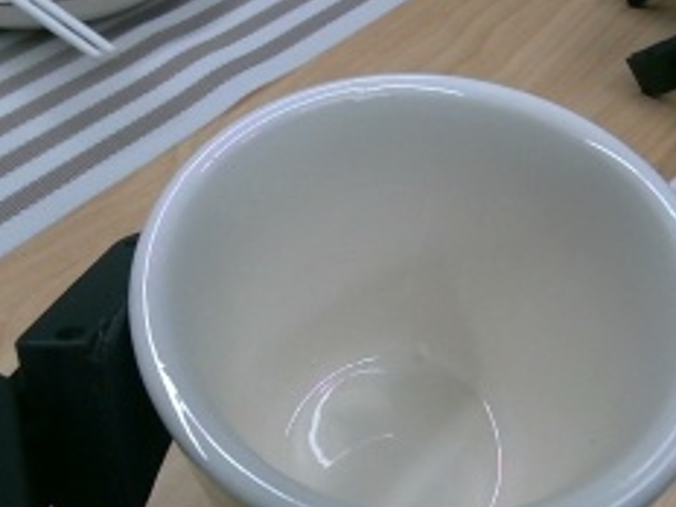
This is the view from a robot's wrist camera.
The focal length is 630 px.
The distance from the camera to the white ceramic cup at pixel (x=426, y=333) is 133 mm.
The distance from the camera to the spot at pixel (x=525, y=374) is 115 mm.
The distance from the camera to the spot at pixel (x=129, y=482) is 80 mm.
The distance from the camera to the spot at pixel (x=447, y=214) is 112 mm.
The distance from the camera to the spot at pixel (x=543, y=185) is 100 mm.
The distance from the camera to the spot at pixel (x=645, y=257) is 88 mm.
